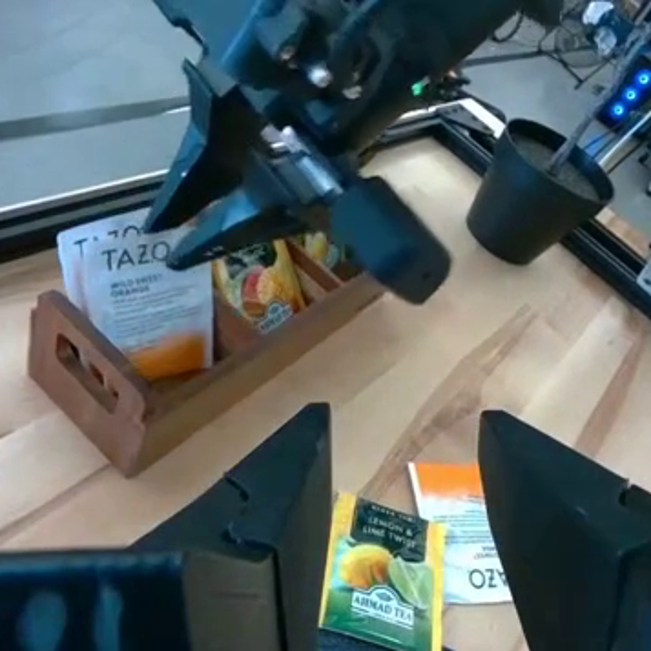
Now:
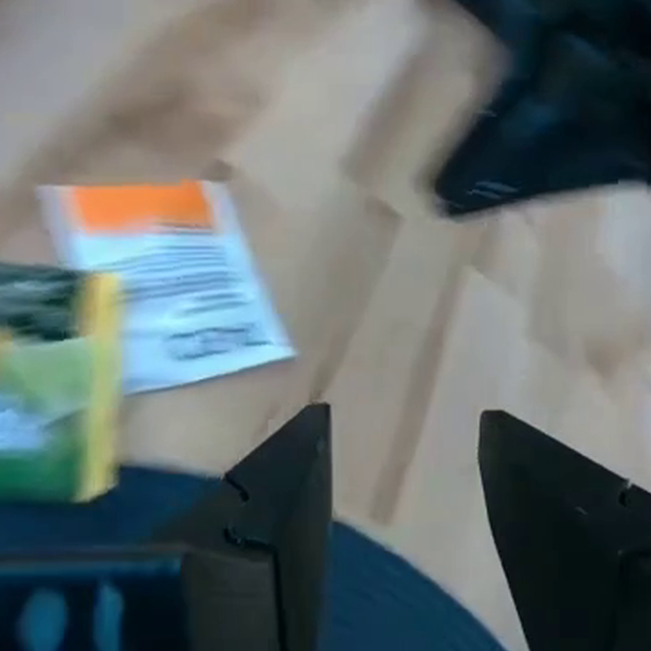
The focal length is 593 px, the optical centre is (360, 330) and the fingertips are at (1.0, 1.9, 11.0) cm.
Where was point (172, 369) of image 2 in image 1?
[470, 592]
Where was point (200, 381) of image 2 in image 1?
[484, 604]
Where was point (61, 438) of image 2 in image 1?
[418, 623]
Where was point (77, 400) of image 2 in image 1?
[425, 601]
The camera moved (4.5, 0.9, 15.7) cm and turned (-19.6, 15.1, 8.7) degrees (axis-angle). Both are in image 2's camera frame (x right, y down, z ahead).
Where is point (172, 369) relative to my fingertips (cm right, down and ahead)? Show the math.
Match in image 1: (470, 592)
Lens distortion: small
Corrected for the turn = (470, 592) rotated by (19.6, -15.1, -8.7) degrees = (329, 365)
Disparity in x = 329 - 172 = 157 px
Pixels from centre = 329 - 360 = -31 px
Depth = (focal length * move right - pixels from centre * move ahead) / disparity = (593 * 4.5 - (-31) * 15.7) / 157 = (2668.5 - (-486.7)) / 157 = 3155.2 / 157 = 20.1 cm
Right of the camera = (x - centre x) * depth / focal length = (172 - 360) * 20.1 / 593 = -6.4 cm
Down from the camera = (y - centre y) * depth / focal length = (369 - 330) * 20.1 / 593 = 1.3 cm
From the fingertips = (right, down, depth) - fingertips = (-6.4, 1.3, 20.1) - (1.0, 1.9, 11.0) = (-7.4, -0.6, 9.1) cm
Between the fingers? no
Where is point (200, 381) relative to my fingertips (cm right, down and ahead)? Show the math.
Match in image 1: (484, 604)
Lens distortion: small
Corrected for the turn = (484, 604) rotated by (19.6, -15.1, -8.7) degrees = (342, 372)
Disparity in x = 342 - 200 = 142 px
Pixels from centre = 342 - 360 = -18 px
Depth = (focal length * move right - pixels from centre * move ahead) / disparity = (593 * 4.5 - (-18) * 15.7) / 142 = (2668.5 - (-282.6)) / 142 = 2951.1 / 142 = 20.8 cm
Right of the camera = (x - centre x) * depth / focal length = (200 - 360) * 20.8 / 593 = -5.6 cm
Down from the camera = (y - centre y) * depth / focal length = (381 - 330) * 20.8 / 593 = 1.8 cm
From the fingertips = (right, down, depth) - fingertips = (-5.6, 1.8, 20.8) - (1.0, 1.9, 11.0) = (-6.6, -0.1, 9.8) cm
Between the fingers? no
